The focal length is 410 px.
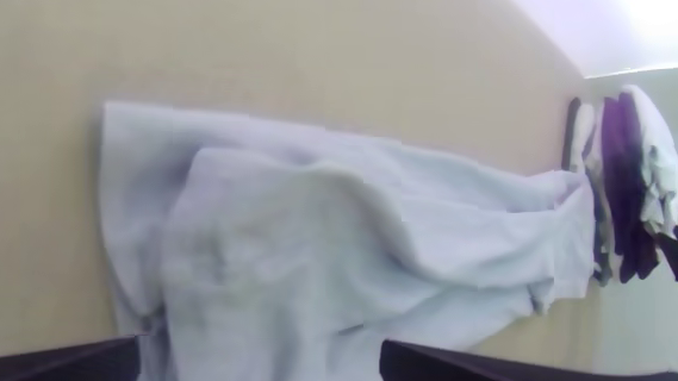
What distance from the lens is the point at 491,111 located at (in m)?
0.424

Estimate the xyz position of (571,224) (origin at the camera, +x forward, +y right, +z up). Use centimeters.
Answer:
(49.0, 31.6, -3.4)

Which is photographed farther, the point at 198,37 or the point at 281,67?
the point at 281,67

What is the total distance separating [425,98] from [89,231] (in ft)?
0.902

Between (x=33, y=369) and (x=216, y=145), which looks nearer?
(x=33, y=369)

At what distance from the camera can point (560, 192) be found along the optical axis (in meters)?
0.492

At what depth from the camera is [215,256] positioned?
180 mm

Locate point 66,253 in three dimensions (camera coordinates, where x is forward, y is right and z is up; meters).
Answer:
(0.153, -0.121, -0.025)

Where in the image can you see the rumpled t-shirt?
(288,275)

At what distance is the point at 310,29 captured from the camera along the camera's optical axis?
26.1 centimetres

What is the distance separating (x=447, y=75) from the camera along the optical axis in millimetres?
368

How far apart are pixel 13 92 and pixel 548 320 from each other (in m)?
0.647

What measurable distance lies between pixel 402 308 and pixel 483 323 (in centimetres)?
15.1

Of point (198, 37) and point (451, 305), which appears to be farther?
point (451, 305)

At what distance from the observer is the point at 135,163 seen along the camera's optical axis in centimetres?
17.4

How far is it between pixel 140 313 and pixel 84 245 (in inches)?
1.66

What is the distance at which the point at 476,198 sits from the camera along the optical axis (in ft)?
1.184

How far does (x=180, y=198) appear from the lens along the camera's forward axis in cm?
17.7
